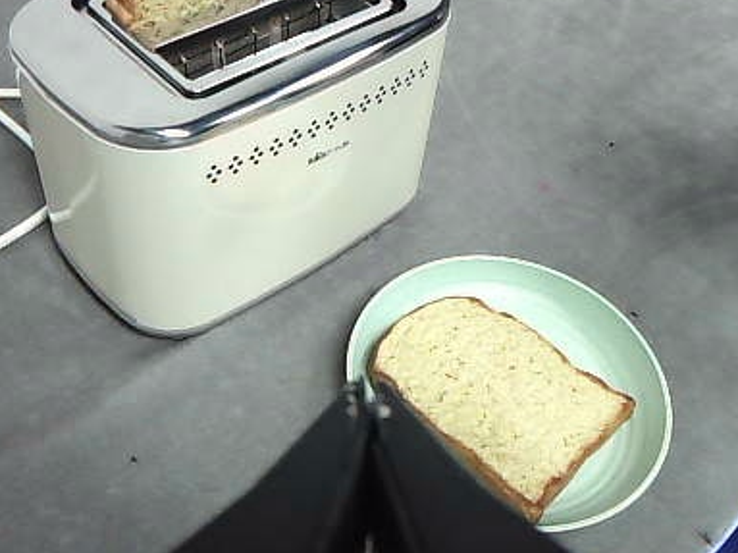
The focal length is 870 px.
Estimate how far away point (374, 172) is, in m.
0.57
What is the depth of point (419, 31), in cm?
51.0
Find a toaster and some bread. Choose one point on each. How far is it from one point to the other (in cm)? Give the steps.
Toaster: at (218, 160), depth: about 45.4 cm
Bread: at (521, 415), depth: about 52.3 cm
Gap in the image plane: about 22.4 cm
Depth gap = 52.3 - 45.4 = 6.9 cm
Total distance = sqrt(gap in the image plane^2 + depth gap^2) = sqrt(22.4^2 + 6.9^2) = 23.4 cm
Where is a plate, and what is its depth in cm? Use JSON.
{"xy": [548, 299], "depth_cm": 60.4}
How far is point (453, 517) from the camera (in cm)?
8.9
